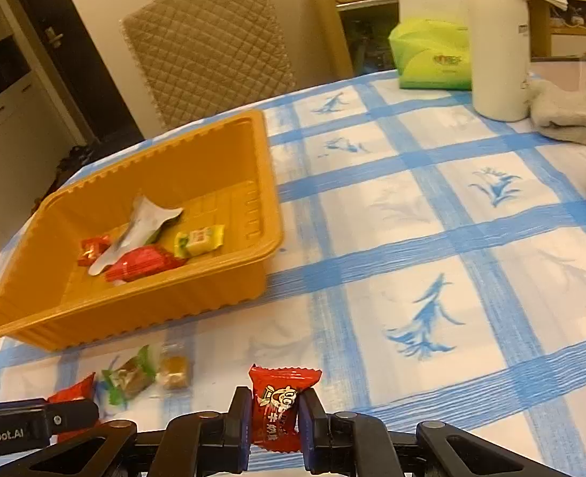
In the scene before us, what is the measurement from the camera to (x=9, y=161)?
209.6 centimetres

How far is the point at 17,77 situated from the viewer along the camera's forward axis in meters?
2.31

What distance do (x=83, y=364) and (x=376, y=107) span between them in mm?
426

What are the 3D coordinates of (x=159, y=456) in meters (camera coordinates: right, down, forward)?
(-0.027, 0.042, 0.067)

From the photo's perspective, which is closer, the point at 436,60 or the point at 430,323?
the point at 430,323

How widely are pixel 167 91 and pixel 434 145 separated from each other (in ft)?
3.12

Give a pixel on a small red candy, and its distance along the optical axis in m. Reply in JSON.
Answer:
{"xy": [278, 402], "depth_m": 0.125}

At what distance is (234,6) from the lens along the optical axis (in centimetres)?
99.1

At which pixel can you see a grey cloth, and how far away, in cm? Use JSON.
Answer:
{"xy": [562, 111], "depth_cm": 33.3}

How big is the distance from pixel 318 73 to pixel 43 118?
7.513 feet

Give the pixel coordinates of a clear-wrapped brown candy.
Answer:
(174, 370)

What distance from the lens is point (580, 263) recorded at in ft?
0.78

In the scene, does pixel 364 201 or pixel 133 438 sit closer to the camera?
pixel 133 438

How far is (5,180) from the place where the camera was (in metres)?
2.04

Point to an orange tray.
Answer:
(72, 322)

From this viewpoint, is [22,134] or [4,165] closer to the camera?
[4,165]

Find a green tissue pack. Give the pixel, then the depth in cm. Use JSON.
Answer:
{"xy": [433, 54], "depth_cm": 44.5}

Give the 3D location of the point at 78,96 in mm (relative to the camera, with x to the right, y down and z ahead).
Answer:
(-1709, -1232, 2801)

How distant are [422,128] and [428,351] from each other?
0.27 m

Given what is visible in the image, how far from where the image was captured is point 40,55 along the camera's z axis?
2426 mm

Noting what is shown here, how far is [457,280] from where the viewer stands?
0.841ft

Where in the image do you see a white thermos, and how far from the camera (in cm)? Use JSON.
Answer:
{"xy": [498, 33], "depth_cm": 32.9}

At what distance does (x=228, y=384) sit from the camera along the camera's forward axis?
0.24 meters
